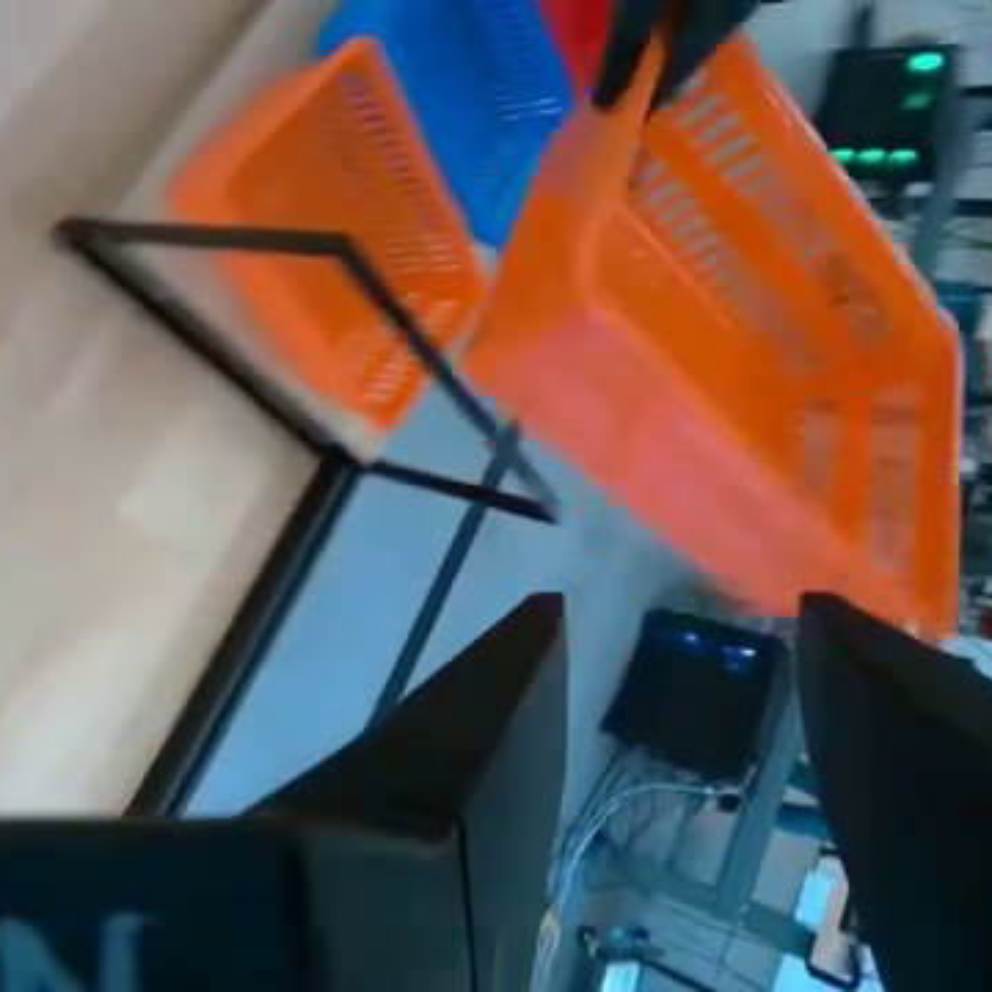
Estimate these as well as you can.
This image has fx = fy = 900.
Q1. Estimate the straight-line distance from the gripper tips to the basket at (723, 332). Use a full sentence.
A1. From the fingertips, the distance to the basket at (723, 332) comes to 0.232m.

